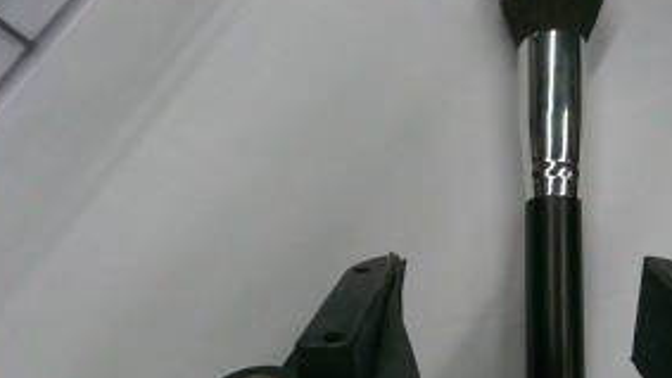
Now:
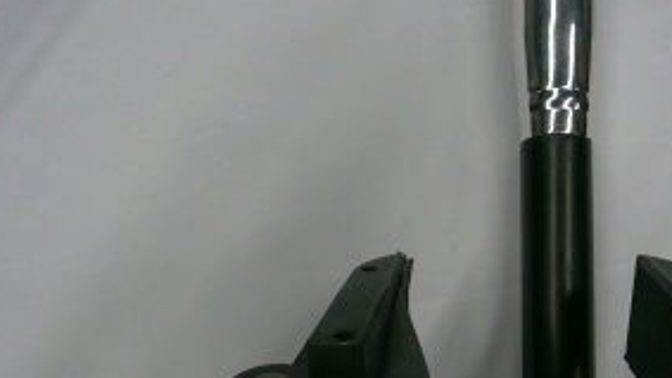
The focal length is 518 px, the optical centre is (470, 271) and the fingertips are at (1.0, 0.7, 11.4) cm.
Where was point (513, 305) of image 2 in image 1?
[517, 331]
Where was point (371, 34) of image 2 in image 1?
[404, 114]
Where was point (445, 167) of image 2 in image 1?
[462, 220]
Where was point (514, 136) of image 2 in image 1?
[519, 197]
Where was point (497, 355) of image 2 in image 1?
[503, 372]
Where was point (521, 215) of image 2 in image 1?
[524, 258]
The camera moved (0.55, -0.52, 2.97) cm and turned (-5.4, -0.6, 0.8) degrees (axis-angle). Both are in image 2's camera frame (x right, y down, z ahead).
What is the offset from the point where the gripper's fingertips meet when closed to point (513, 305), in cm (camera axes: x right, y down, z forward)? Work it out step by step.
In image 1: (517, 331)
Lens distortion: small
Without the rotation = (517, 331) rotated by (5.4, 0.6, -0.8) degrees = (523, 281)
Shift in y = 281 − 305 = -24 px
Pixels from centre = 281 − 271 = 10 px
Depth = (focal length × move down − pixels from centre × move ahead) / shift = (518 × (-0.52) − 10 × 2.97) / (-24) = (-269.36 − 29.7) / (-24) = -299.06 / (-24) = 12.5 cm
Right of the camera = (x − centre x) × depth / focal length = (513 − 470) × 12.5 / 518 = 1.0 cm
Down from the camera = (y − centre y) × depth / focal length = (305 − 271) × 12.5 / 518 = 0.8 cm
From the fingertips = (right, down, depth) − fingertips = (1.0, 0.8, 12.5) − (1.0, 0.7, 11.4) = (0.0, 0.1, 1.1) cm
Is that point where the fingertips would close? maybe
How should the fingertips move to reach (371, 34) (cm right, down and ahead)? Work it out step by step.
In image 1: (404, 114)
Lens distortion: small
Without the rotation = (404, 114) rotated by (5.4, 0.6, -0.8) degrees = (405, 60)
Shift in x = 405 − 371 = 34 px
Pixels from centre = 405 − 470 = -65 px
Depth = (focal length × move right − pixels from centre × move ahead) / shift = (518 × 0.55 − (-65) × 2.97) / 34 = (284.9 − (-193.05)) / 34 = 477.95 / 34 = 14.1 cm
Right of the camera = (x − centre x) × depth / focal length = (371 − 470) × 14.1 / 518 = -2.7 cm
Down from the camera = (y − centre y) × depth / focal length = (34 − 271) × 14.1 / 518 = -6.5 cm
From the fingertips = (right, down, depth) − fingertips = (-2.7, -6.5, 14.1) − (1.0, 0.7, 11.4) = (-3.7, -7.2, 2.7) cm
Is that point where the fingertips would close? no
